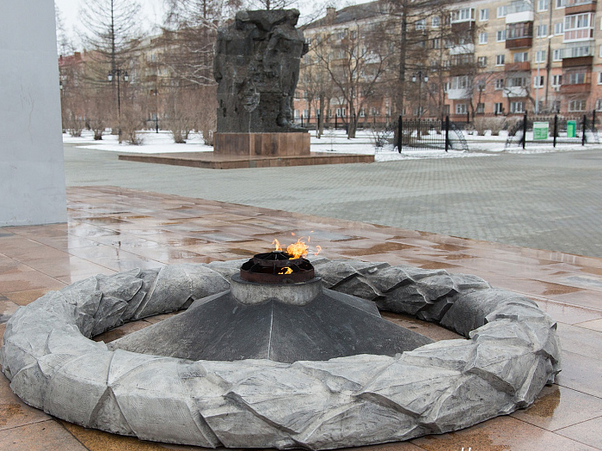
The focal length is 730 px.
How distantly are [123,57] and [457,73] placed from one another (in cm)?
2562

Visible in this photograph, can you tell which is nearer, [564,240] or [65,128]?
[564,240]

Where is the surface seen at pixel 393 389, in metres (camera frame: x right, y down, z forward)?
(0.35, 0.63, 2.81)

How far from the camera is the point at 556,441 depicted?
2869mm

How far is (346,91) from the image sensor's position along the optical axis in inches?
1707

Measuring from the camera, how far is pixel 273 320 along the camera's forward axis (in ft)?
11.7

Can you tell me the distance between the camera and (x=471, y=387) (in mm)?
2986

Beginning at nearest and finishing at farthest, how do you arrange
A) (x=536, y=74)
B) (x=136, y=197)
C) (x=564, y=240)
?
(x=564, y=240) → (x=136, y=197) → (x=536, y=74)

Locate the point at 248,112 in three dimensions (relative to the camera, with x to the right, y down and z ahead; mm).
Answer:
(-1653, -3535, 22722)

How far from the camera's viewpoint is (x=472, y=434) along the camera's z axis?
116 inches

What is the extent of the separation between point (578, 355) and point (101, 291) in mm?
2713

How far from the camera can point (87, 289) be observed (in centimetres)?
428

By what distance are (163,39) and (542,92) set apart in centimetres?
3578

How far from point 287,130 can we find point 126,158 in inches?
233

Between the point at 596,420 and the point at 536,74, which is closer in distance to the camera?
the point at 596,420

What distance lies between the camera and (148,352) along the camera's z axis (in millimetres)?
3727

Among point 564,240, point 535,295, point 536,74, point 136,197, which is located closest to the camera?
point 535,295

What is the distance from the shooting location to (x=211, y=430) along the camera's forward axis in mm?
2736

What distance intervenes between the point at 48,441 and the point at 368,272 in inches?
98.1

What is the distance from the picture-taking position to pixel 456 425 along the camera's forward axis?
9.63ft

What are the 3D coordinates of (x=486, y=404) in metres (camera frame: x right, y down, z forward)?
(0.76, 0.73, 3.02)

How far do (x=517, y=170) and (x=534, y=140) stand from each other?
16398mm

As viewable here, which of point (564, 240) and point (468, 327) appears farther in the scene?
point (564, 240)
